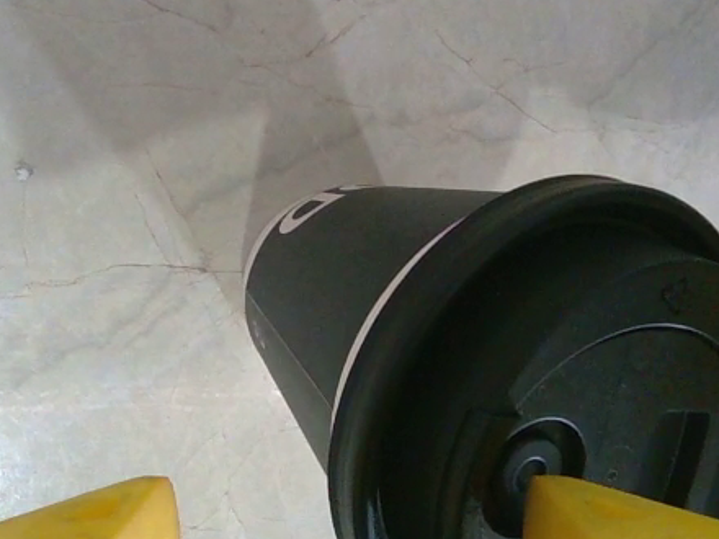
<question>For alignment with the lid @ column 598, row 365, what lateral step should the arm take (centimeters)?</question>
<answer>right 3.6 centimeters</answer>
